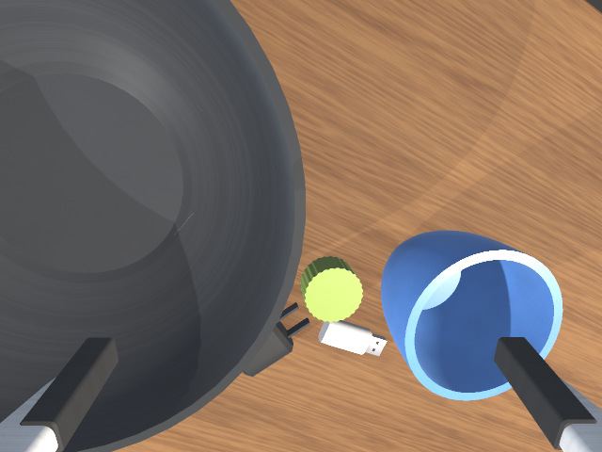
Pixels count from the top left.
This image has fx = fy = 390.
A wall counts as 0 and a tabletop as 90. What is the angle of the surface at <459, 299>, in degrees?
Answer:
23 deg
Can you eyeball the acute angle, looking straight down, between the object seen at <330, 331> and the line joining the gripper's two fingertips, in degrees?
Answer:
23 deg
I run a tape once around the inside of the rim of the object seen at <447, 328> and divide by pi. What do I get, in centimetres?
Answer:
6.9 cm
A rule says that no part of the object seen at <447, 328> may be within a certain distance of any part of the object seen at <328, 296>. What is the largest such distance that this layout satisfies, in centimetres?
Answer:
1.0 cm
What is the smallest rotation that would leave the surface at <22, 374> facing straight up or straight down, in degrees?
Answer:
58 deg
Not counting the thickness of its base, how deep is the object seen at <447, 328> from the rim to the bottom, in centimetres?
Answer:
6.3 cm
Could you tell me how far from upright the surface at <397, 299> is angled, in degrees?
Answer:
3 deg
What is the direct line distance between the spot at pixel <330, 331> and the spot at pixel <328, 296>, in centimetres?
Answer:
3.0 cm
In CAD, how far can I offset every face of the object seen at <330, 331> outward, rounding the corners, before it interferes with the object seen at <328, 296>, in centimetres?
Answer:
0.5 cm
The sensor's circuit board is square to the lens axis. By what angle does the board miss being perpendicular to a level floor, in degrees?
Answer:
72 deg
